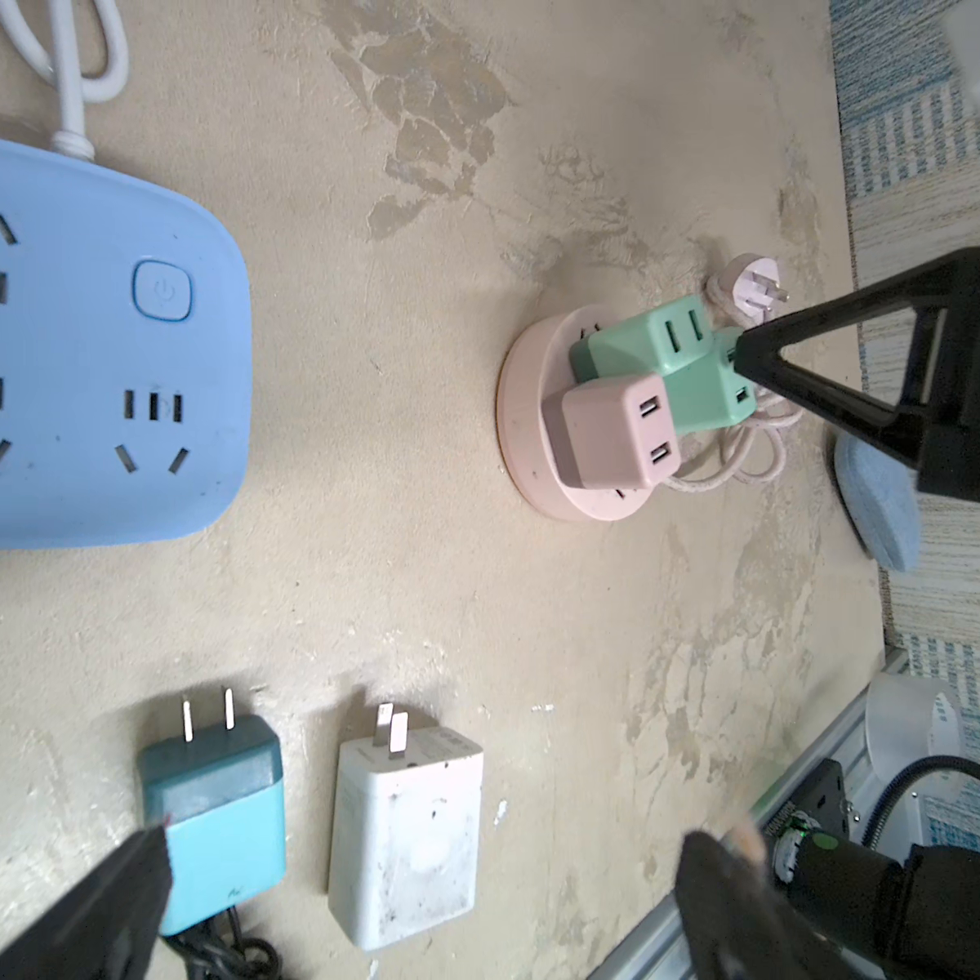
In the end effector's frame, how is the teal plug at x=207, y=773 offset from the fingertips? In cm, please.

Go 6.7 centimetres left, 6.2 centimetres down and 4.8 centimetres forward.

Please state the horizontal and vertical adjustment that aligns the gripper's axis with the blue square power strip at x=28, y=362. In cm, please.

Shift 9.7 centimetres left and 5.1 centimetres up.

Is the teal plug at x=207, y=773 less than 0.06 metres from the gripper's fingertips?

nope

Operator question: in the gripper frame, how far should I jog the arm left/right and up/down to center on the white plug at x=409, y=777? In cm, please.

Shift 0.7 centimetres left and 9.4 centimetres down.

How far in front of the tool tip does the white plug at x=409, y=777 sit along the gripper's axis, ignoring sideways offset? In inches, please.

Still 2.7 inches.

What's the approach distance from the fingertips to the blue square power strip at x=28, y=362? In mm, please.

67 millimetres ahead.

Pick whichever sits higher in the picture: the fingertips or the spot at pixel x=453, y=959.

The fingertips are higher in the picture.

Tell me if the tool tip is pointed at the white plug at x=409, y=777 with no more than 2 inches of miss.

nope

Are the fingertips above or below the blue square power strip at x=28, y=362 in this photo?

In the photo, the fingertips are below the blue square power strip at x=28, y=362.

